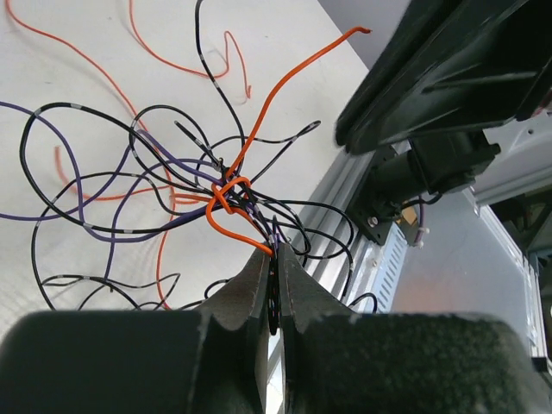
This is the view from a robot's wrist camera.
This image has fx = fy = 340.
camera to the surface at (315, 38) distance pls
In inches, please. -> Approx. 21.6 inches
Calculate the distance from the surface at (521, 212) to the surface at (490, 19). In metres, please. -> Approx. 3.501 metres
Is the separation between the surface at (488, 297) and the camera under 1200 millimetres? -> Yes
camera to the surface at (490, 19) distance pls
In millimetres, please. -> Approx. 115 millimetres
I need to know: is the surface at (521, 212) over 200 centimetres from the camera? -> Yes
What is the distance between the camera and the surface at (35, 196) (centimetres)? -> Approx. 21.7 centimetres
